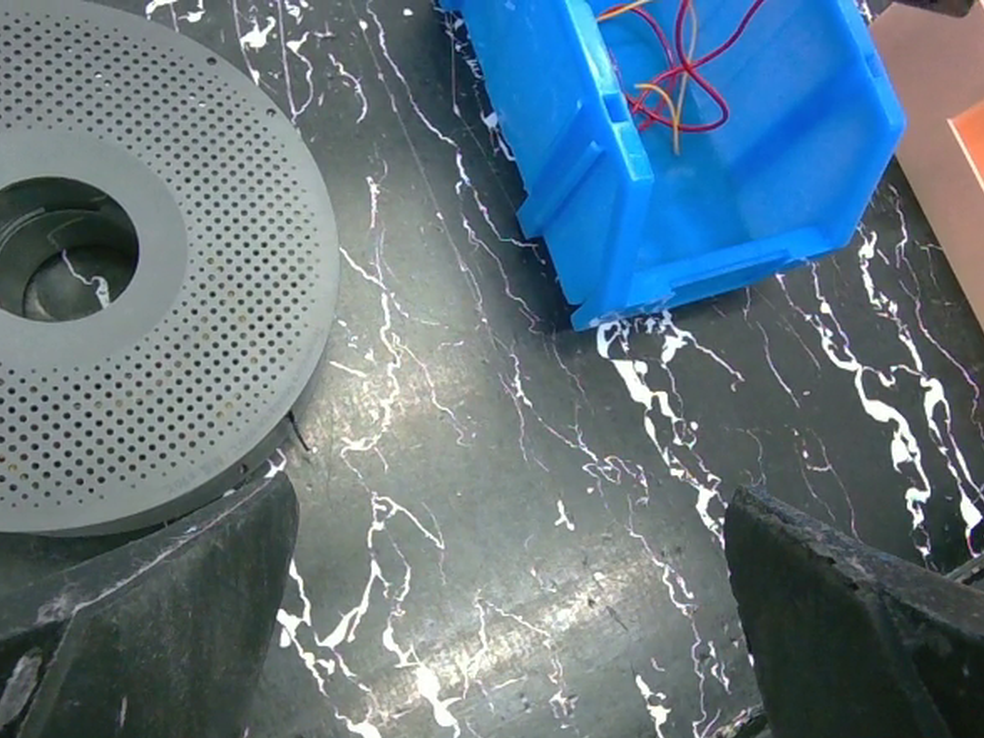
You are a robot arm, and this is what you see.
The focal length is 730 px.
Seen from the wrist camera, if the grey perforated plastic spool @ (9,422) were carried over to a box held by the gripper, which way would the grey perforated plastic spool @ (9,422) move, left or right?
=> right
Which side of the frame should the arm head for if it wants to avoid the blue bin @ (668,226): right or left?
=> left
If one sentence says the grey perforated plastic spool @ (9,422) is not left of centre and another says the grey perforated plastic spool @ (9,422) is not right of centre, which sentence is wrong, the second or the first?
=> the first
